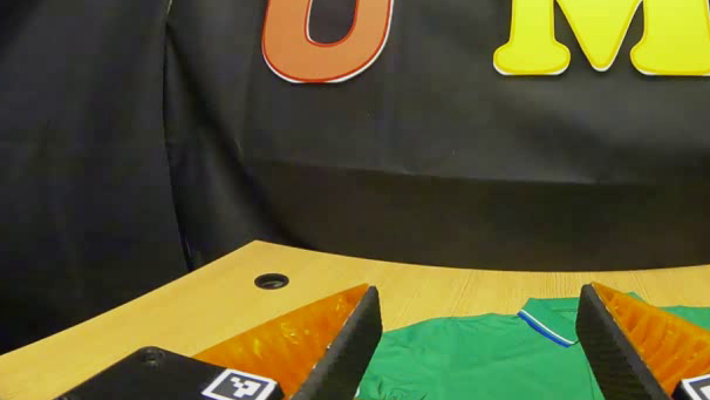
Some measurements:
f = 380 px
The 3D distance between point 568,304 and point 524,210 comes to 17 cm.
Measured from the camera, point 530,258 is 54 cm away.
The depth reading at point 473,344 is 40 cm.
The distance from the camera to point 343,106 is 60 cm.
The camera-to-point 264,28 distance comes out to 63 cm.
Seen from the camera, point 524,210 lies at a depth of 51 cm.
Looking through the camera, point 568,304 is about 42 cm away.
